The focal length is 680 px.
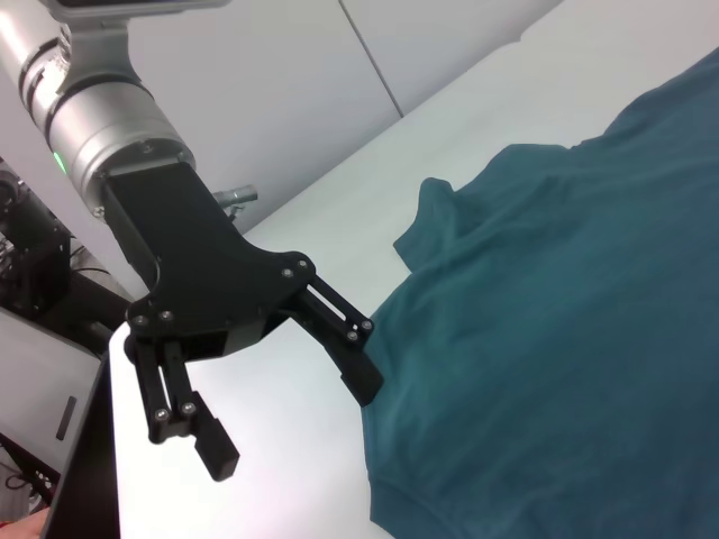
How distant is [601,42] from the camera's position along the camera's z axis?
703 millimetres

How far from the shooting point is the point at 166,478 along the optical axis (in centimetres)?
52.5

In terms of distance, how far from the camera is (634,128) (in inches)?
21.52

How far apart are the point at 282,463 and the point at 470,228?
236 millimetres

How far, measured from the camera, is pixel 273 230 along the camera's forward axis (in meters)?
0.781

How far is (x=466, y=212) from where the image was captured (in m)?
0.573

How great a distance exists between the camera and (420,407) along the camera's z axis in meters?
0.434

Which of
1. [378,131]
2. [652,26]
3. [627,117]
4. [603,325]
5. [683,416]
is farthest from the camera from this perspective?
[378,131]

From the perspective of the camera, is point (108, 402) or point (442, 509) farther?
point (108, 402)

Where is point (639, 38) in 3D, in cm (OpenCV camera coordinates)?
(26.4, -22.6, 66.3)

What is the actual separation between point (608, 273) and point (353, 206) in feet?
1.120

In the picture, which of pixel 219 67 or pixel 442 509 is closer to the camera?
pixel 442 509

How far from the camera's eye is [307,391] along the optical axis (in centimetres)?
51.4

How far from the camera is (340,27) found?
30.85 inches

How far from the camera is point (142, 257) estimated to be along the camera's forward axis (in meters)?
0.294

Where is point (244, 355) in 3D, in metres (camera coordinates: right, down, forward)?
(-0.109, 0.074, 0.605)

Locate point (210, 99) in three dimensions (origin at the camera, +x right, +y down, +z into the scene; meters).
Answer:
(-0.174, -0.194, 0.764)

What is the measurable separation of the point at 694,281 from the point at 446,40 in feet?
1.740

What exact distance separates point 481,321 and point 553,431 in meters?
0.110

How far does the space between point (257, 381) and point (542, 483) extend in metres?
0.279

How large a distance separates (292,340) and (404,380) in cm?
14.8

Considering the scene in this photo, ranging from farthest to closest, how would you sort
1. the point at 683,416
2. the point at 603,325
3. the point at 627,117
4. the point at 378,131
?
1. the point at 378,131
2. the point at 627,117
3. the point at 603,325
4. the point at 683,416

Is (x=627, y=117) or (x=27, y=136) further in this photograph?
(x=27, y=136)
